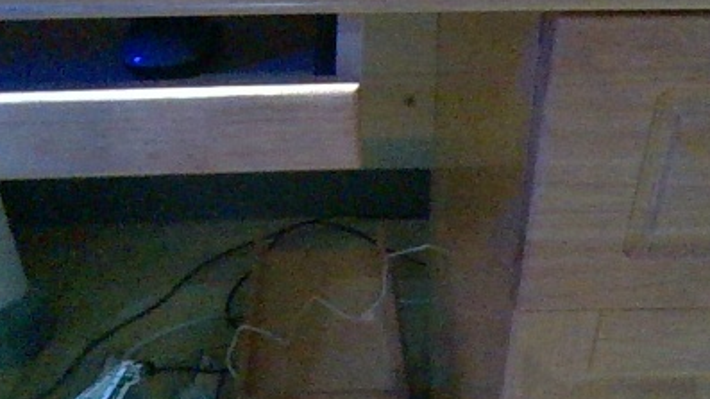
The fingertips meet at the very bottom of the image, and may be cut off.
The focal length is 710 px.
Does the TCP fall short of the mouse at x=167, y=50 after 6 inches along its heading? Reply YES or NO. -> YES
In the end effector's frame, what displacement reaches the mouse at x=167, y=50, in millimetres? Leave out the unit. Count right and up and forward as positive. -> -113, -32, 283
